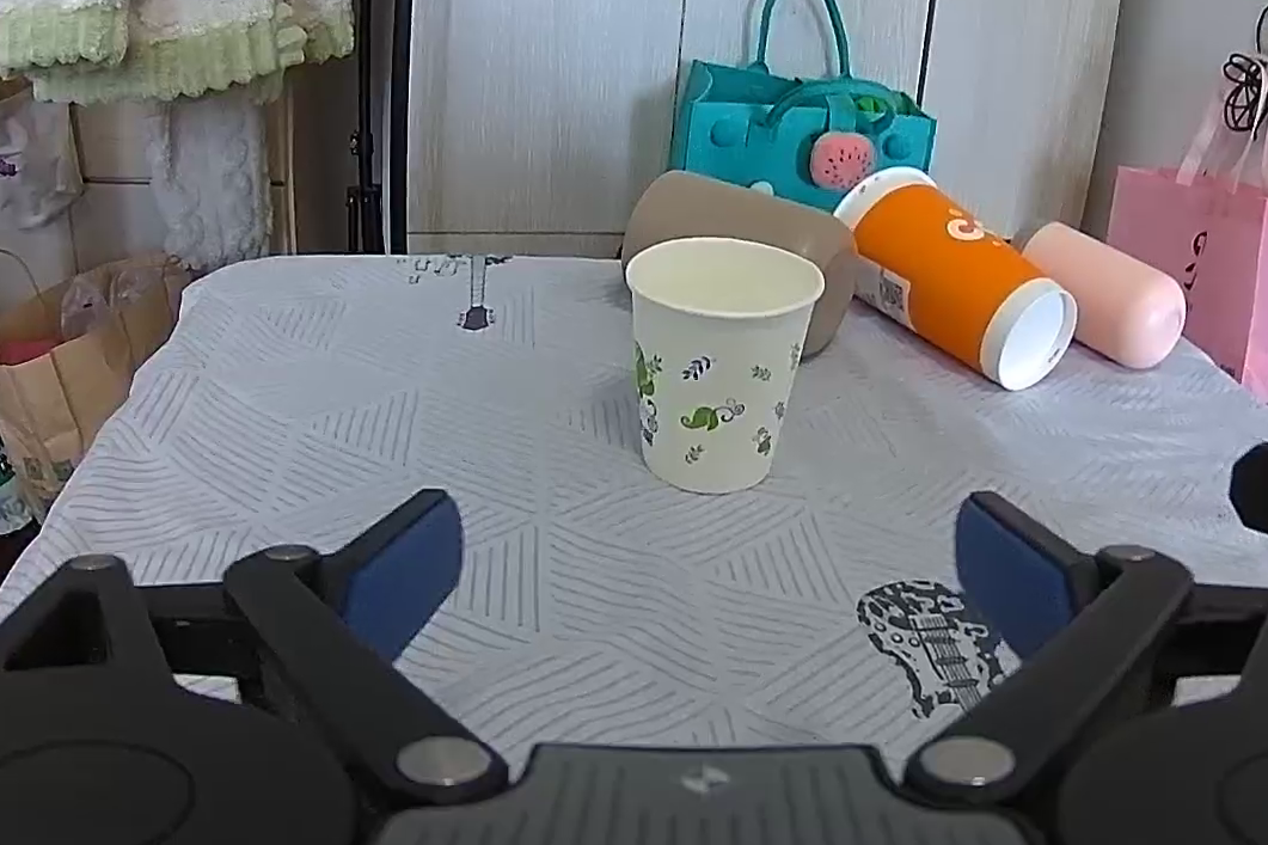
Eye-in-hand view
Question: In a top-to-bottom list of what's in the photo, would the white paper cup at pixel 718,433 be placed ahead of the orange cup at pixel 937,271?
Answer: no

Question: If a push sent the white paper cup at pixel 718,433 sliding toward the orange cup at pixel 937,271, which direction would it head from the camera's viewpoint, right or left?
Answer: right

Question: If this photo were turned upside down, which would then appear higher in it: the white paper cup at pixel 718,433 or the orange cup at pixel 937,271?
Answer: the white paper cup

